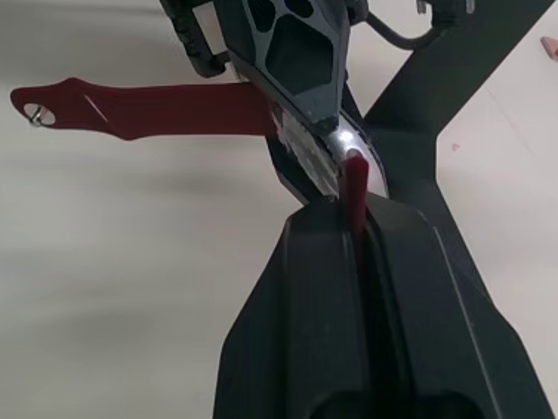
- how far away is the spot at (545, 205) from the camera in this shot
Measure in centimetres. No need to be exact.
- 37 centimetres
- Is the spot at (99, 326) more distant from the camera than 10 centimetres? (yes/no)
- yes
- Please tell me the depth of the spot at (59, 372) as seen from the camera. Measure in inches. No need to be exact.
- 8 inches
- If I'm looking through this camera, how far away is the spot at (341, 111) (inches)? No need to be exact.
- 5 inches
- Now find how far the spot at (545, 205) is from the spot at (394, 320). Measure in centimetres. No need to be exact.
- 34 centimetres
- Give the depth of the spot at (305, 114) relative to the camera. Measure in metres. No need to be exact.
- 0.12 metres
